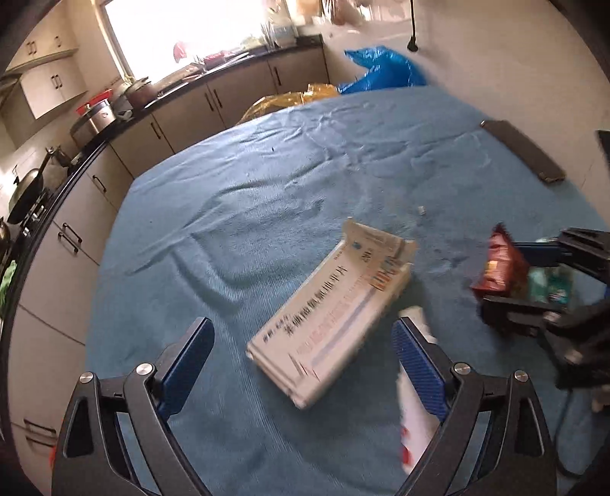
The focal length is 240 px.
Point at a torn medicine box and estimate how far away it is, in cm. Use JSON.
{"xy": [331, 317], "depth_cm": 13.0}
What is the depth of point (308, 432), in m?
0.106
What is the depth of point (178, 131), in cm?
111.5
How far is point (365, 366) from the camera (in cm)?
12.3
